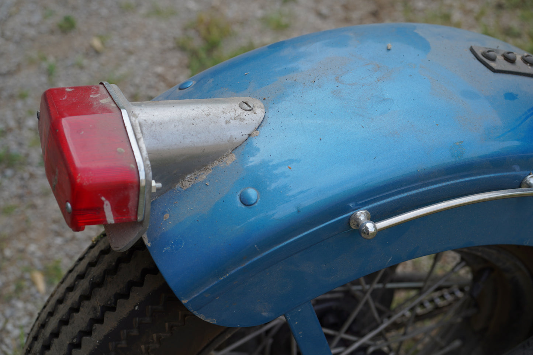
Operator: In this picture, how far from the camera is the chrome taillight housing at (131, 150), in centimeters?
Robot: About 42.8 cm
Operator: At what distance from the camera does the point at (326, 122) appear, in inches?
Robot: About 19.3 in
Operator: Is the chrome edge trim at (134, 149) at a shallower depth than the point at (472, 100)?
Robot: Yep
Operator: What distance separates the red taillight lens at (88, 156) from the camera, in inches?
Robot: About 16.5 in
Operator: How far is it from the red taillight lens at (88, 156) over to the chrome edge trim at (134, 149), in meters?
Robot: About 0.031 m
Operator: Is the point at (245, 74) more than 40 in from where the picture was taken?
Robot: Nope
